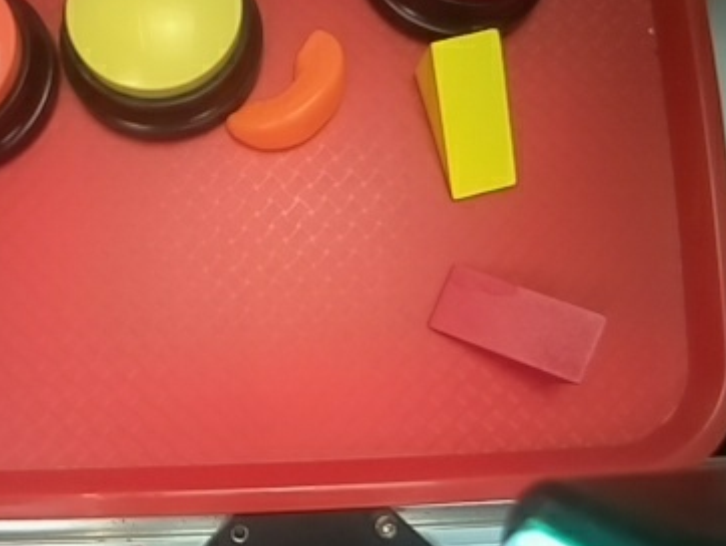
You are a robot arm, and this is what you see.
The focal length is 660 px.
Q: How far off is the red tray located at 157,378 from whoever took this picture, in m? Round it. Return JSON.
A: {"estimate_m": 0.29}
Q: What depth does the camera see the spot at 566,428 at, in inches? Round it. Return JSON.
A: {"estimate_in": 12}
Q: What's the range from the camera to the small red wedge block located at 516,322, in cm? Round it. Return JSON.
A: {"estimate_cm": 30}
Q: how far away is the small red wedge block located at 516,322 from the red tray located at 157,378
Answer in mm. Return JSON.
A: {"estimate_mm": 163}
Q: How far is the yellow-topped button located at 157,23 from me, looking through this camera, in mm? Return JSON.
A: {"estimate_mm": 280}
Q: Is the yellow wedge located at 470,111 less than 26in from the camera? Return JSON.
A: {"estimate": true}
